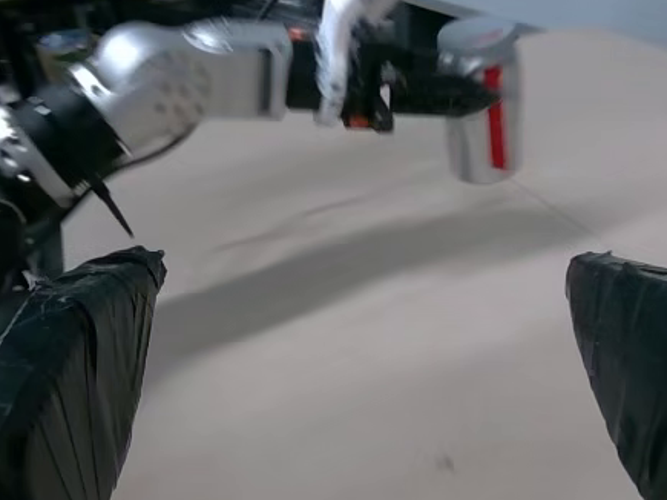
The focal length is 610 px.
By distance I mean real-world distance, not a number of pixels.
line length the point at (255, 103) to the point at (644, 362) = 318 millimetres
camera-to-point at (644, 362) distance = 81 millimetres
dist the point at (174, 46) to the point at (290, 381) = 201 millimetres
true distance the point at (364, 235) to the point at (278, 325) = 112 millimetres
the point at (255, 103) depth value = 368 millimetres
